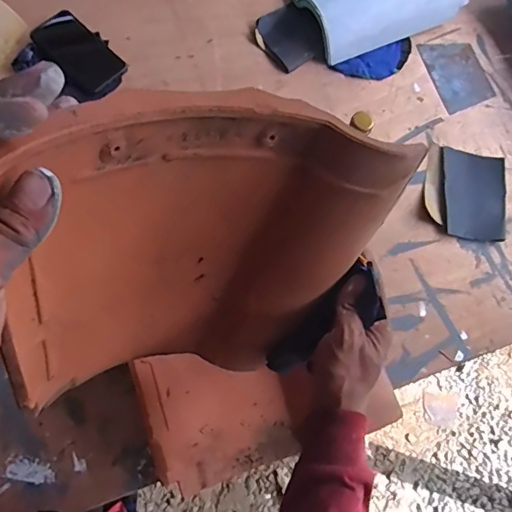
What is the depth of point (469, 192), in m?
0.713
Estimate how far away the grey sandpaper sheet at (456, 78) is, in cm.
80.8
